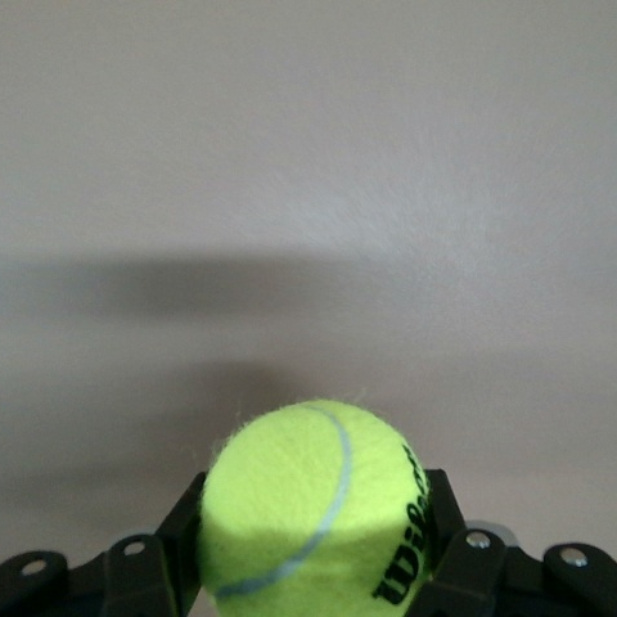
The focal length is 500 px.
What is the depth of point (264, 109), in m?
0.230
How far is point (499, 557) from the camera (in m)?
0.107
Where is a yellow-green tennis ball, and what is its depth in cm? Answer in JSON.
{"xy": [315, 504], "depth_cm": 12.0}
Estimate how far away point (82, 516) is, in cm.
23.8
